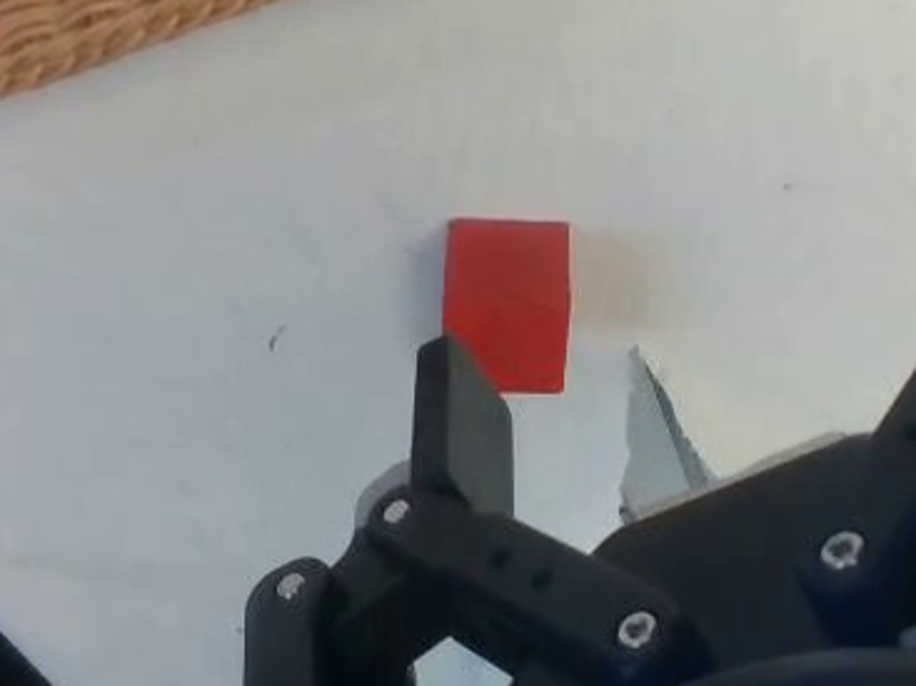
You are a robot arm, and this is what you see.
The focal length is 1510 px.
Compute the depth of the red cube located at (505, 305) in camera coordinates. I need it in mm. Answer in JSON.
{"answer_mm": 574}
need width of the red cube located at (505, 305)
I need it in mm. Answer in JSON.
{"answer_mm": 47}
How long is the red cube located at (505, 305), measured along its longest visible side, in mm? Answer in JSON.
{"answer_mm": 67}
